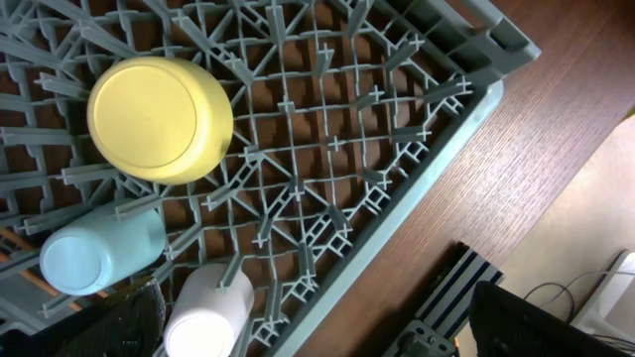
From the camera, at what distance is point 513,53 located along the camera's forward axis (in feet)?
0.912

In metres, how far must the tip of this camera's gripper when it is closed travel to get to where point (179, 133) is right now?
0.210

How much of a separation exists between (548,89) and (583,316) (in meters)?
1.399

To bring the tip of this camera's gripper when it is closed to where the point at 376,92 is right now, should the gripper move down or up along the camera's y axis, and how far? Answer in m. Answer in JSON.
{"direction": "up", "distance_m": 0.112}

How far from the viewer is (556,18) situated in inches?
14.29

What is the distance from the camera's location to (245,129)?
1.134 ft

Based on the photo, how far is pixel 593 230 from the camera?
1.308 metres

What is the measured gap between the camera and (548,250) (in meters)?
1.308

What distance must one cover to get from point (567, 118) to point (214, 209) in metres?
0.422

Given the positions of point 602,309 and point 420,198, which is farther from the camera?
point 602,309

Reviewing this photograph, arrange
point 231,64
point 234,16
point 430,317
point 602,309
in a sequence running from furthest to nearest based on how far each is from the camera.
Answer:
1. point 602,309
2. point 430,317
3. point 234,16
4. point 231,64

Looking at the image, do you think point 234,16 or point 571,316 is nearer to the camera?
point 234,16

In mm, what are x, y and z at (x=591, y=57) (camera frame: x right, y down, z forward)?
(322, -140, 370)

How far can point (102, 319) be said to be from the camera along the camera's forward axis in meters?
0.070

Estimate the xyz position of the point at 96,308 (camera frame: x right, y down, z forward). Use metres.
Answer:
(-0.049, 0.030, 0.071)

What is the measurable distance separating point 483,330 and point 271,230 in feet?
0.947

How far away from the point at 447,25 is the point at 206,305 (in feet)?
1.111

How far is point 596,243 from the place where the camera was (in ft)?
4.311

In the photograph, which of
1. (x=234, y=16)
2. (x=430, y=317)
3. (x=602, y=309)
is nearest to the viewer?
(x=234, y=16)

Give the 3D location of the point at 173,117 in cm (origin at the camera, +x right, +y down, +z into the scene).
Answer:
(-11.4, -4.8, 25.8)

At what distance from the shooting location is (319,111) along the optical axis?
0.352m

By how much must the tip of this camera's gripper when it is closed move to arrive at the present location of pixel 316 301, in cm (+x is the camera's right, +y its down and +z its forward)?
(0.2, 10.2, 25.8)

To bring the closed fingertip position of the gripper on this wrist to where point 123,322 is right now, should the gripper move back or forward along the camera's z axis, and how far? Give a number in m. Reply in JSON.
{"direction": "back", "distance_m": 0.018}

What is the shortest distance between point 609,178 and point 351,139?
4.877 feet

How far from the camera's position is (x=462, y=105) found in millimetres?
353

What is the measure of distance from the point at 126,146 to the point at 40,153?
153 millimetres
